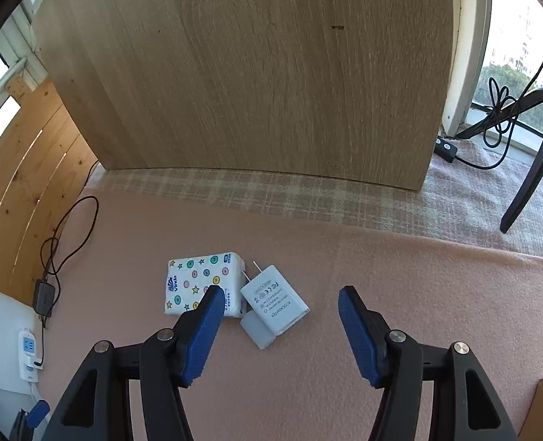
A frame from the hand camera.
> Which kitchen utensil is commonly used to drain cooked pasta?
A colander
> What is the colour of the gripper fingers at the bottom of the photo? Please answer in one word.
Black
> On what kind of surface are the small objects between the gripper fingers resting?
A flat, pinkish-brown surface
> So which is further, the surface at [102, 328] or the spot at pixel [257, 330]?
The surface at [102, 328].
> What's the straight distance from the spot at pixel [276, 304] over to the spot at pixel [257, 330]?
0.029 m.
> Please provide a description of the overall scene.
Two black gripper fingers extend over a pinkish-brown surface, on which a white box with a colourful star pattern lies beside a small pale block bearing printed text. A large wooden panel stands behind them, and black cables are visible on both sides. Part of a window can be seen at the upper right.
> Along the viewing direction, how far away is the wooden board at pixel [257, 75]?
0.169 m.
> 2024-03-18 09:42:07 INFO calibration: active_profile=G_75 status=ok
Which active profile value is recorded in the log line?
The recorded active profile is G_75.
